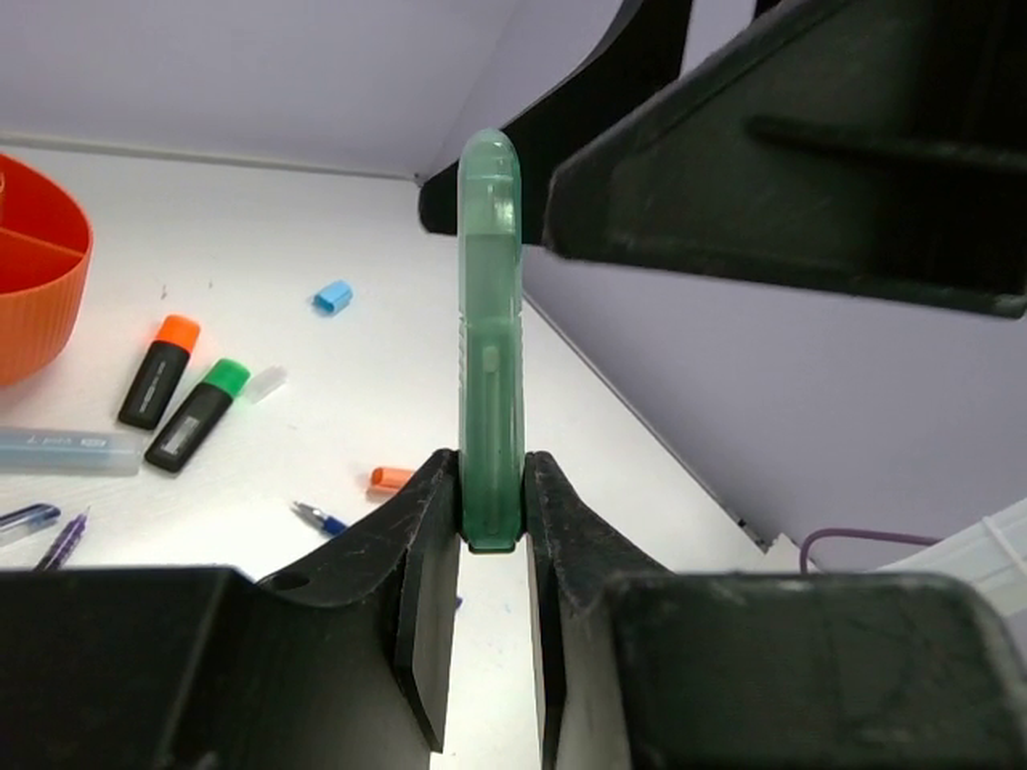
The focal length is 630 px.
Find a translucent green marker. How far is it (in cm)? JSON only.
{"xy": [490, 172], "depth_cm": 12.3}
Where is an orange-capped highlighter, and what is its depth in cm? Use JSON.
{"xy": [158, 376], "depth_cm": 43.2}
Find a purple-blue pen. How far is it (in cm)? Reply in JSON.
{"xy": [58, 552], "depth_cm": 33.0}
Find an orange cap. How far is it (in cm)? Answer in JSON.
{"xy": [180, 329], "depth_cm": 46.7}
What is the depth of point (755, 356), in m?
0.751
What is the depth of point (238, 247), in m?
0.600
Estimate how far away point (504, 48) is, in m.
0.864
